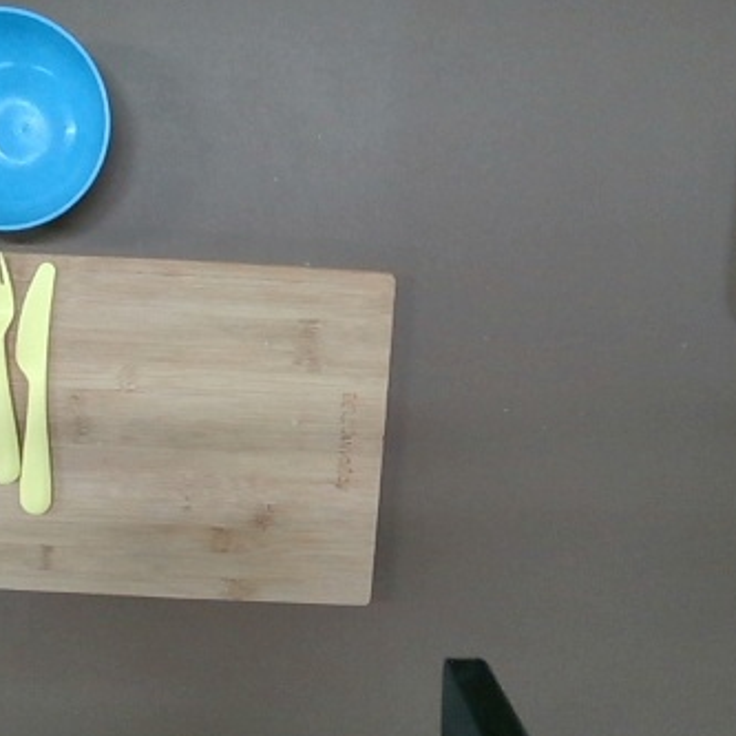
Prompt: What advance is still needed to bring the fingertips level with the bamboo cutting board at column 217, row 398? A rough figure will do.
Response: 43 cm

